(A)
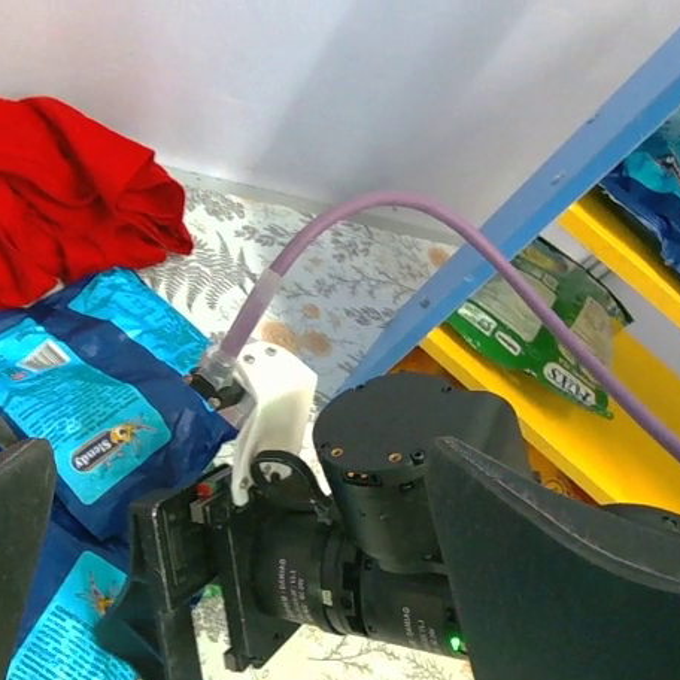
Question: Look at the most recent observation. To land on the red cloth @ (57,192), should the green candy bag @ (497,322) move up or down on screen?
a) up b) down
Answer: a) up

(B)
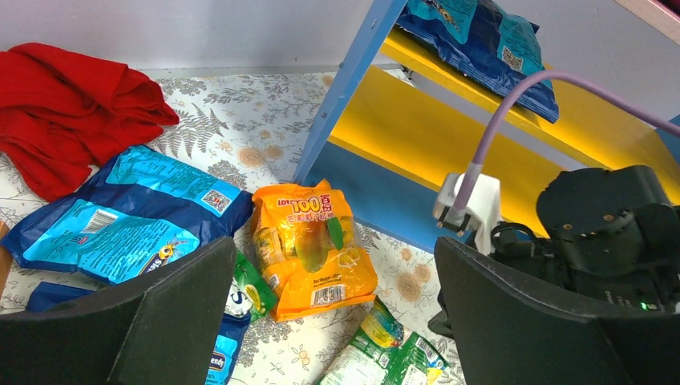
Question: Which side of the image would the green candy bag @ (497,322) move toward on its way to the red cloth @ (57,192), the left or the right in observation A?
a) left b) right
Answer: a) left

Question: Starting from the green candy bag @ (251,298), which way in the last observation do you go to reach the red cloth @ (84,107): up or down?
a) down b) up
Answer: b) up

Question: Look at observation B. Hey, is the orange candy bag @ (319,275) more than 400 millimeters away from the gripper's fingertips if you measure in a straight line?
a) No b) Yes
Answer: a) No

